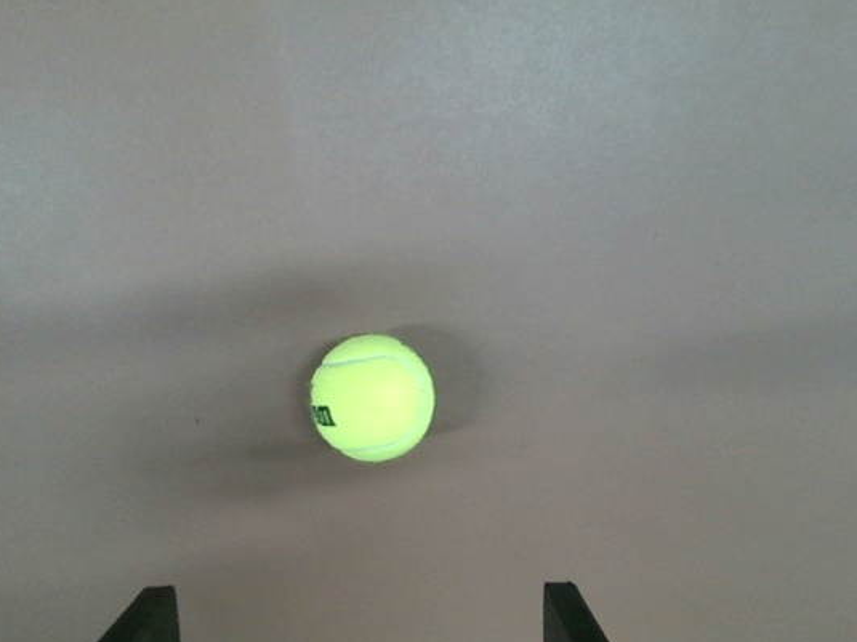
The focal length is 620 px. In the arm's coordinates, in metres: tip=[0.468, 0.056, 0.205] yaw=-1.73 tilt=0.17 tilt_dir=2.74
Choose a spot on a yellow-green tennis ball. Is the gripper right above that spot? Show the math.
Yellow-green tennis ball: pixel (372, 388)
Spot straight below the gripper: (389, 406)
Error right in the picture ≈ -0.008 m
Error up in the picture ≈ 0.009 m
Picture right, in the arm's axes = (cos(yaw), sin(yaw)) = (cos(-1.73), sin(-1.73)) = (-0.159, -0.987)
Picture up, in the arm's axes = (-sin(yaw), cos(yaw)) = (0.987, -0.159)
Move = error right * picture right + error up * picture up = -0.008 * (-0.159, -0.987) + 0.009 * (0.987, -0.159) = (0.010, 0.006) m
New position = tip + move = (0.468, 0.056) + (0.010, 0.006) = (0.478, 0.062) m
Distance to move = sqrt(0.010^2 + 0.006^2) = 0.012 m
Lined up (within 0.02 m)? 0.012 < 0.02, so yes
